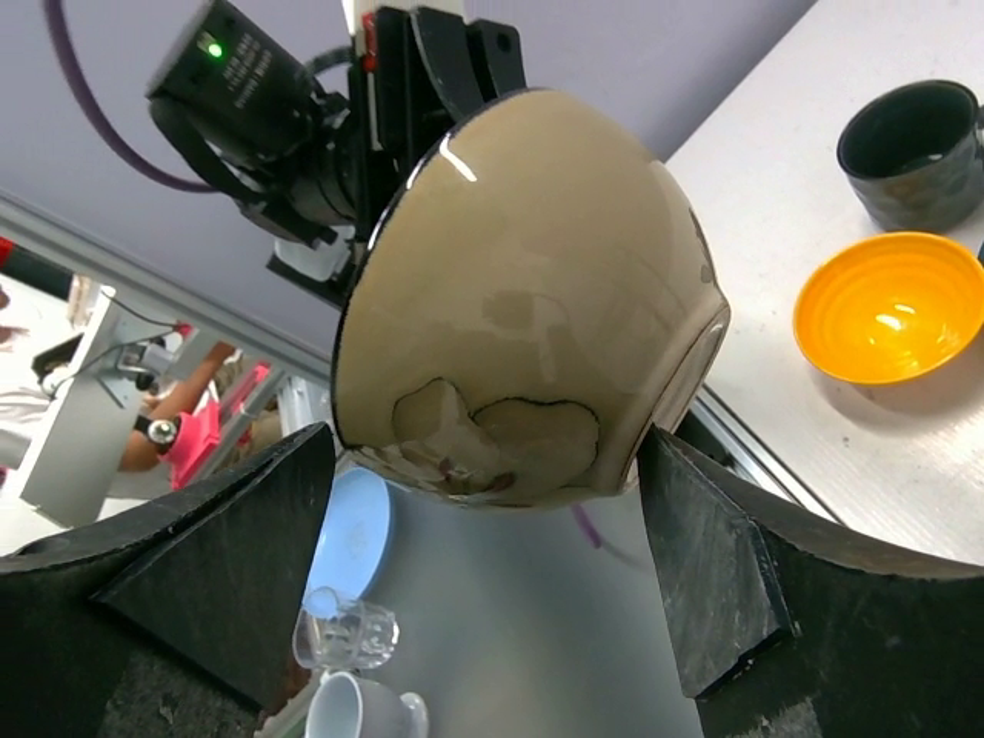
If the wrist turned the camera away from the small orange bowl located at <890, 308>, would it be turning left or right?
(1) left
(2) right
1

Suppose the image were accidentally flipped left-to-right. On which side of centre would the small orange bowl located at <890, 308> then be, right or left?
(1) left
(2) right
1

